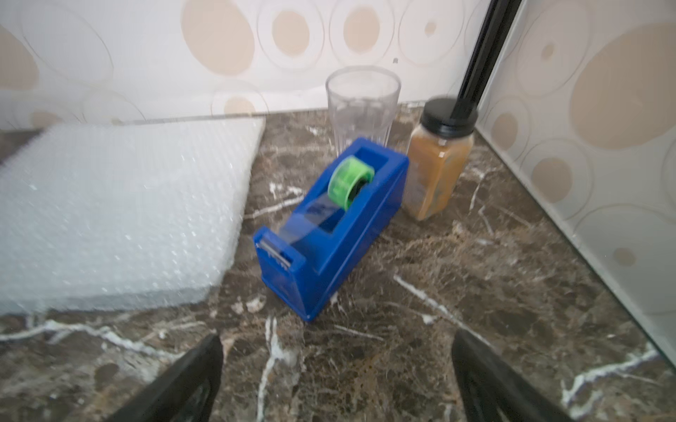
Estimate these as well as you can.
Input: To point the jaws dead-on at the bottle located at x=442, y=138, how much should they move horizontally and vertically in the gripper's own frame?
Output: Roughly 85 mm to the right and 50 mm up.
Input: To point the jaws dead-on at the blue tape dispenser located at x=357, y=216, how much should they move horizontally and vertically in the gripper's own frame?
Output: Roughly 15 mm to the right and 2 mm up.
Input: Please estimate how far the bottle located at x=442, y=138 lies ahead of the gripper tips along its pointing axis.
Output: 136 mm along the approach axis.
